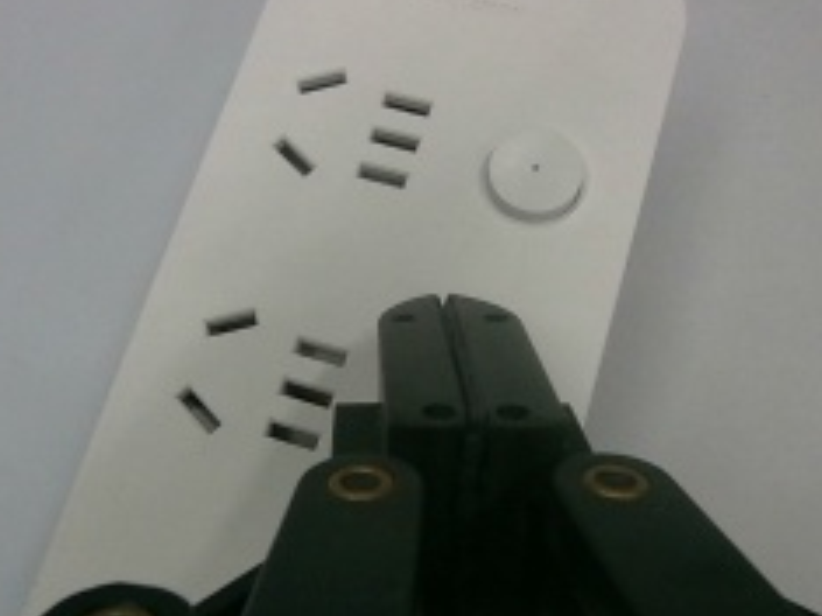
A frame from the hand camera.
What's the camera's distance to the round button?
Answer: around 11.4 centimeters
What's the round button's width?
Answer: around 1.5 centimeters
